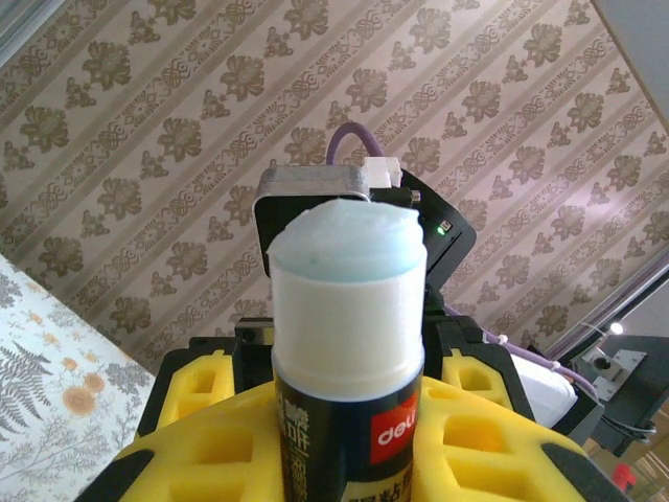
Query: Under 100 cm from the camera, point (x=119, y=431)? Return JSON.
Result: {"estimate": true}
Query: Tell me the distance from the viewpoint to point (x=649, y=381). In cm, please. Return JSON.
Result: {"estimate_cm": 69.0}
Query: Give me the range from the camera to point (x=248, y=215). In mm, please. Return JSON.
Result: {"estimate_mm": 673}
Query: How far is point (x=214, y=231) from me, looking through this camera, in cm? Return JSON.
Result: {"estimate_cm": 67.1}
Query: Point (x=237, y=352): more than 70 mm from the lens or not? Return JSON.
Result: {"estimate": true}
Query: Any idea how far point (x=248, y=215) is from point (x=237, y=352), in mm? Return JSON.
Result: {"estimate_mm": 531}
